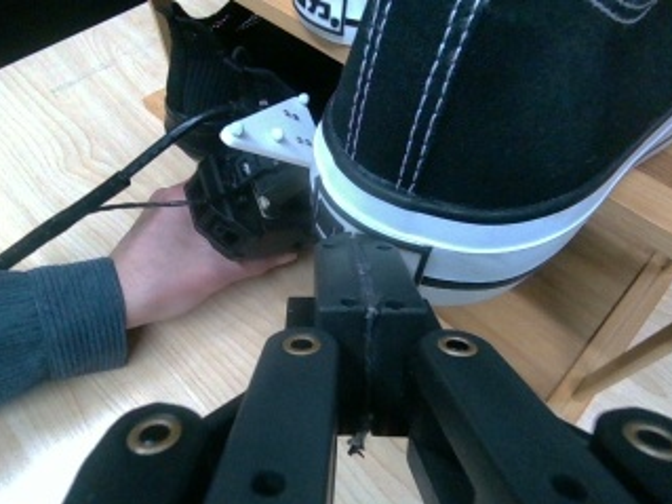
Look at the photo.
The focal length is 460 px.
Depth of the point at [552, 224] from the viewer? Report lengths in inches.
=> About 5 in from the camera.
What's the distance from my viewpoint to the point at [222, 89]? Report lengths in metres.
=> Looks like 0.37 m.
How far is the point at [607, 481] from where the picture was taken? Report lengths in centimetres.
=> Its depth is about 5 cm.
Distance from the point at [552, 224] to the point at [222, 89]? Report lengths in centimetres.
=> roughly 31 cm
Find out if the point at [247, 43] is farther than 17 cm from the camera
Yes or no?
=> yes
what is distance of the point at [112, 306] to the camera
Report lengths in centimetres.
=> The camera is 27 cm from the point at [112, 306].
